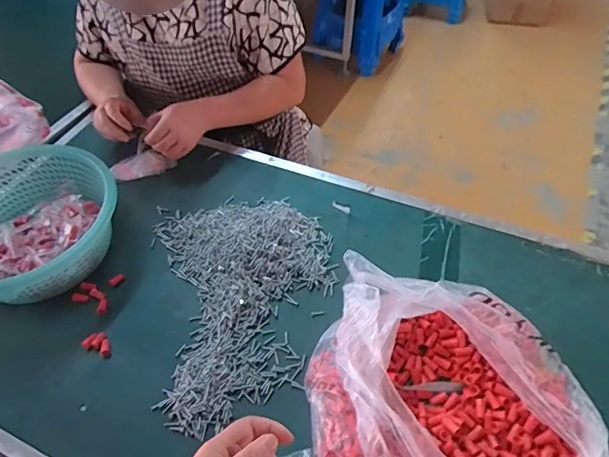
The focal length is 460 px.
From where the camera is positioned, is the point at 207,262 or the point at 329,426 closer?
the point at 329,426

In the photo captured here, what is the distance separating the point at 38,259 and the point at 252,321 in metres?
0.318

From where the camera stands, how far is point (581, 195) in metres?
1.889

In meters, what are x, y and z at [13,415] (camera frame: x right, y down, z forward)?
(-0.364, 0.234, 0.562)

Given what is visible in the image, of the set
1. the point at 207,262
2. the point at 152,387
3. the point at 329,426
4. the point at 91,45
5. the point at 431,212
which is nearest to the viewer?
the point at 329,426

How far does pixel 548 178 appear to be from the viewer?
1.945 meters

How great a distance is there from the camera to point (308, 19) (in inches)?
96.21

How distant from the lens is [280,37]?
867 mm

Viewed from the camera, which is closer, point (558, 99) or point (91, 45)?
point (91, 45)

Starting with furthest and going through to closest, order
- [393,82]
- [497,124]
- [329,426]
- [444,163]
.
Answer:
[393,82] > [497,124] > [444,163] > [329,426]

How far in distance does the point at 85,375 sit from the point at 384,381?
0.385 meters

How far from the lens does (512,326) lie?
60.9 cm

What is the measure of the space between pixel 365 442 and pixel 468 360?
0.642 feet

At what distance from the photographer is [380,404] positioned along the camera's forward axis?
50.8cm

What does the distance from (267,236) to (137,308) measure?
8.66 inches

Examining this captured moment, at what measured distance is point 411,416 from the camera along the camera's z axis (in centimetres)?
52.7

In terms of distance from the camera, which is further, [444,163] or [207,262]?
[444,163]

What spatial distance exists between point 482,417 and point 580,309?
0.232 meters

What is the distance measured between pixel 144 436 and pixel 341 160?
152.1cm

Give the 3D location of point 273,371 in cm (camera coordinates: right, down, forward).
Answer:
(-4.2, 18.9, 60.8)

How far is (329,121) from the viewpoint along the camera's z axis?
2.169 meters

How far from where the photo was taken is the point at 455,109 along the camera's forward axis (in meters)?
2.256

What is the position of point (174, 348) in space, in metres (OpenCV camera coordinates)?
(-0.178, 0.165, 0.625)
